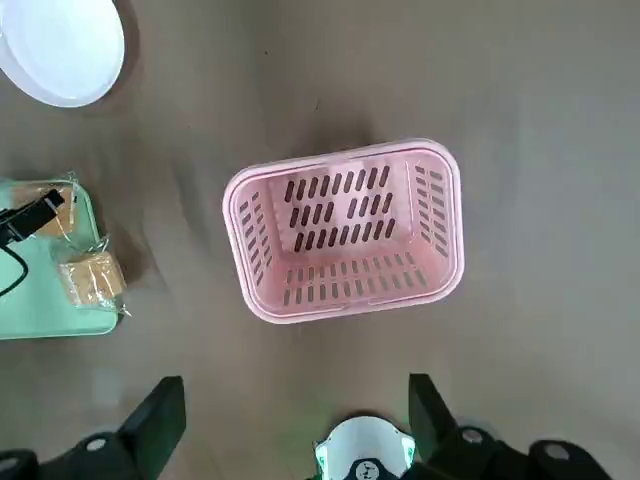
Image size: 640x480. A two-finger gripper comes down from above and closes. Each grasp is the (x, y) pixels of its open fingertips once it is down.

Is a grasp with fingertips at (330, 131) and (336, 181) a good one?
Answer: Yes

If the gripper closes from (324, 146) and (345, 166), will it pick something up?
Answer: No

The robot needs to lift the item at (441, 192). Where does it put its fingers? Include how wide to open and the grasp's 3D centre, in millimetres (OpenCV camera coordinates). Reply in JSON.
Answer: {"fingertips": [[332, 141], [337, 171]], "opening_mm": 35, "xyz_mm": [16, -100, 455]}

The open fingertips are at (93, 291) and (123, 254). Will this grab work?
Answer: No

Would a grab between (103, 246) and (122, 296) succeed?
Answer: Yes

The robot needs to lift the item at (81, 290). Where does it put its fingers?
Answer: [[92, 248], [115, 299]]

